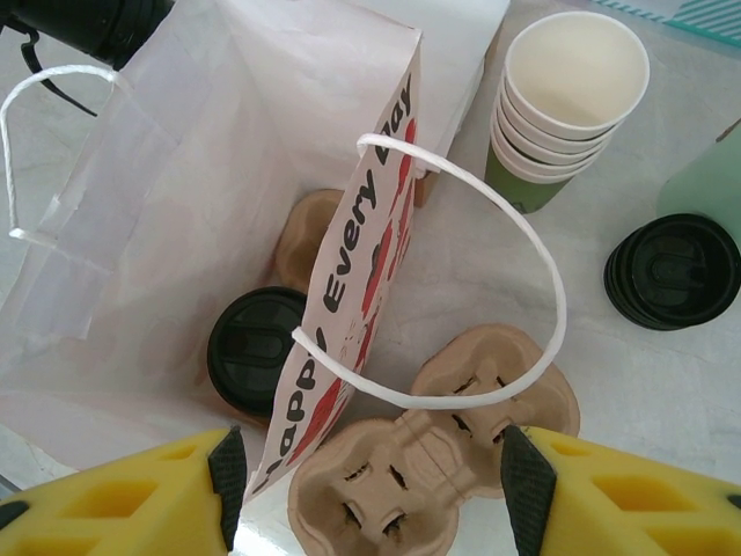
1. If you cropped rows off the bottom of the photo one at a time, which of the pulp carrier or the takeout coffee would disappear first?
the takeout coffee
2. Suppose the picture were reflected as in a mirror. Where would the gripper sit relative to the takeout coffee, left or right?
left
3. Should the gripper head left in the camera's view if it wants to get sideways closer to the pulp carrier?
yes
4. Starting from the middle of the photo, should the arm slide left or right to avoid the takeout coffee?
right
